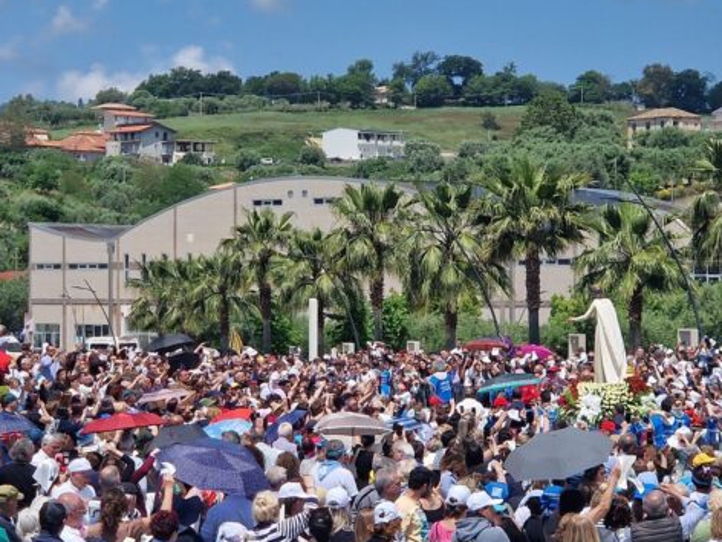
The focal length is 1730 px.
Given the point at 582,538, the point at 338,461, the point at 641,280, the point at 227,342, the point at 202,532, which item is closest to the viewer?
the point at 582,538

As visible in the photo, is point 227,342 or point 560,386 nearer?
point 560,386

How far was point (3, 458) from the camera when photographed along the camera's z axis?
51.8ft

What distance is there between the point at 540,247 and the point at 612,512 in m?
35.7

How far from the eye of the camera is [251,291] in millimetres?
66044

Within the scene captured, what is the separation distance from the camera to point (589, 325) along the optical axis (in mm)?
60484

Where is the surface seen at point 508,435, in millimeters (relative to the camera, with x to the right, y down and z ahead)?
(1655, 1843, 19367)

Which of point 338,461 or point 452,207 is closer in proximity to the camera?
point 338,461

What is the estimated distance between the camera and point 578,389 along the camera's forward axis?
27.0 metres

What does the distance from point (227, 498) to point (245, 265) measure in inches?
1938

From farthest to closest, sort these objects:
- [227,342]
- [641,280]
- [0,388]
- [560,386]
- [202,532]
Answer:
[227,342] > [641,280] > [560,386] > [0,388] > [202,532]

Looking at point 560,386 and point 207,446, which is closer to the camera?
point 207,446

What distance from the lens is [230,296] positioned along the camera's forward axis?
6573 centimetres

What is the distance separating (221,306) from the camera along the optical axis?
6616 cm

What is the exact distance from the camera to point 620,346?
2769 cm

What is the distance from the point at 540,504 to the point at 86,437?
7.11 metres

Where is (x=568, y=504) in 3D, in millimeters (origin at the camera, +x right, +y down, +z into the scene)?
(1374, 1547, 11454)

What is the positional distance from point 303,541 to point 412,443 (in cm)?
764

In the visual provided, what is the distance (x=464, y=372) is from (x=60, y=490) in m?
21.3

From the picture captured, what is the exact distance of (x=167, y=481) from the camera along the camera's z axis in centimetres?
1252

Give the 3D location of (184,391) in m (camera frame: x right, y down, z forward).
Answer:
(-2.32, 1.58, 22.71)

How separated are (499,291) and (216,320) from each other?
12.8 meters

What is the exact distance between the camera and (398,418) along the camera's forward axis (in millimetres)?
22550
